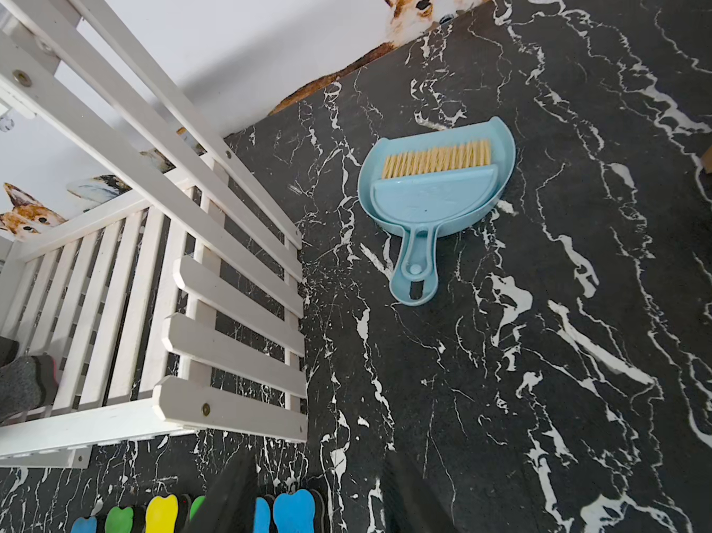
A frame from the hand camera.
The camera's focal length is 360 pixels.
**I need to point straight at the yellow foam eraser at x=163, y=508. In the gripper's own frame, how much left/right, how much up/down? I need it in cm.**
It's 14.5 cm left and 24.4 cm down.

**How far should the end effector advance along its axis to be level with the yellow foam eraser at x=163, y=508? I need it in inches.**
About 5.4 in along the axis.

